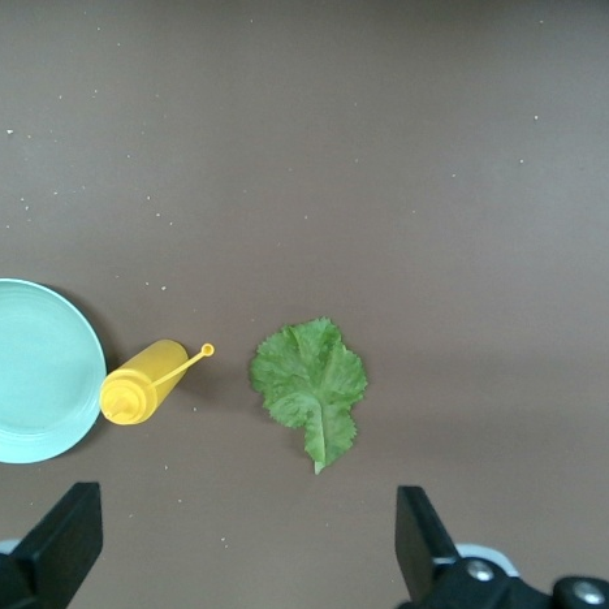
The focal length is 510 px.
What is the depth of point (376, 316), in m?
0.54
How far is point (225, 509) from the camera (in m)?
0.57
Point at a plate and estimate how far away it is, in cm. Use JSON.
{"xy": [11, 361], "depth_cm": 54.2}
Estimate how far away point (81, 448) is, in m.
0.56
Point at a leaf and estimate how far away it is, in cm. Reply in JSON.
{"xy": [307, 376], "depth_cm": 54.2}
